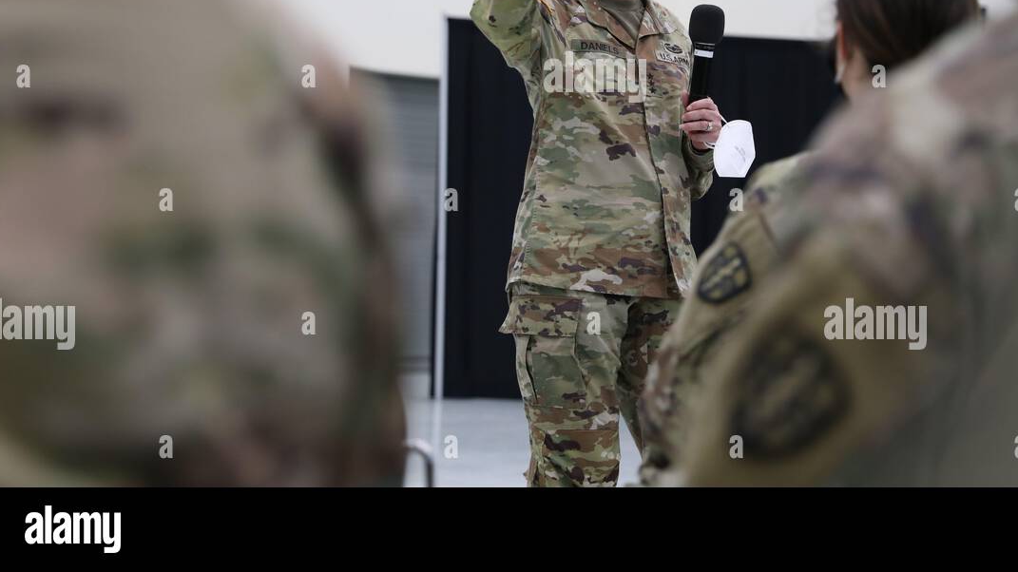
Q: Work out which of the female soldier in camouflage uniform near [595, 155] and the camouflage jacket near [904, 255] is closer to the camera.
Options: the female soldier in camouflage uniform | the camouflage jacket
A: the camouflage jacket
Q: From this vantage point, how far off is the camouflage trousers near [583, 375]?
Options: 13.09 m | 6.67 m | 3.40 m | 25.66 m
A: 3.40 m
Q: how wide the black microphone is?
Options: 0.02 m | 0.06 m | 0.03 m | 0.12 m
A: 0.06 m
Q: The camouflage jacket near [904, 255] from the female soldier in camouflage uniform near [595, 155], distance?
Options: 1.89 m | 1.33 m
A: 1.89 m
